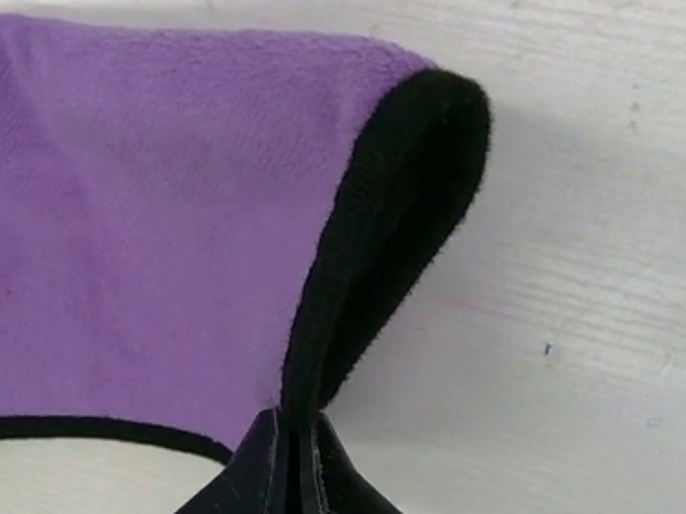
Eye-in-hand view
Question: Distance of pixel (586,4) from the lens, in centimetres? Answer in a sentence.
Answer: The distance between the lens and pixel (586,4) is 20.8 cm.

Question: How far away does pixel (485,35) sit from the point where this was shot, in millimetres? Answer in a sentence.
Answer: The z-distance from the camera to pixel (485,35) is 214 mm.

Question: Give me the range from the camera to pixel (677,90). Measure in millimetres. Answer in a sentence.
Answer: The distance between the lens and pixel (677,90) is 210 mm.

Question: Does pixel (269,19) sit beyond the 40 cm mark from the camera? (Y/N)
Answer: N

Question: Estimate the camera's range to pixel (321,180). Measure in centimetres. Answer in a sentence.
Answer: In this image, the depth of pixel (321,180) is roughly 21.6 cm.

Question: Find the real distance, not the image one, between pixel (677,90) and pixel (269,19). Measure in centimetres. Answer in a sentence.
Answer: Pixel (269,19) lies at a distance from pixel (677,90) of about 11.8 cm.

